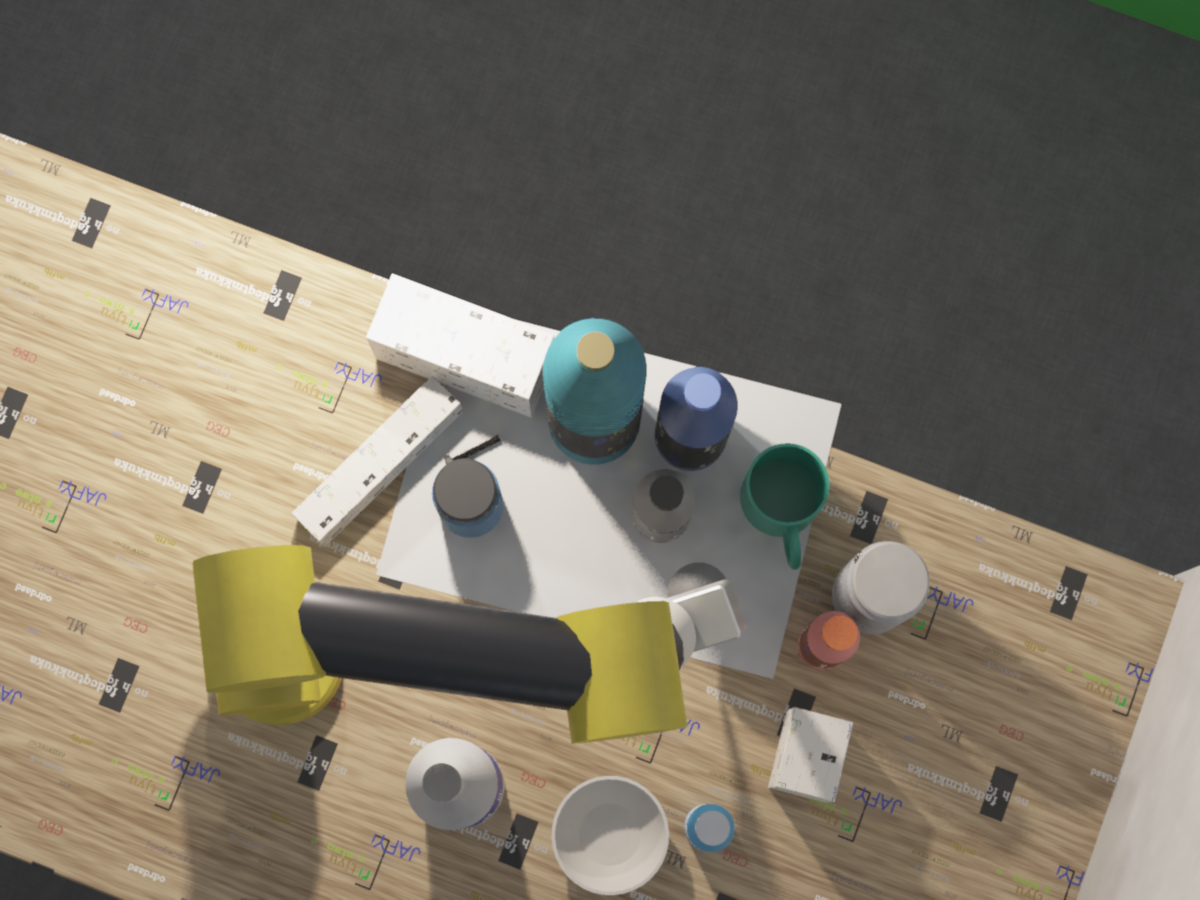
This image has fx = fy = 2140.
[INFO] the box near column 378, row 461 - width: 0.04 metres
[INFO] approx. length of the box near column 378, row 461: 0.18 metres
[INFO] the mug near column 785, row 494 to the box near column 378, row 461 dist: 0.38 metres
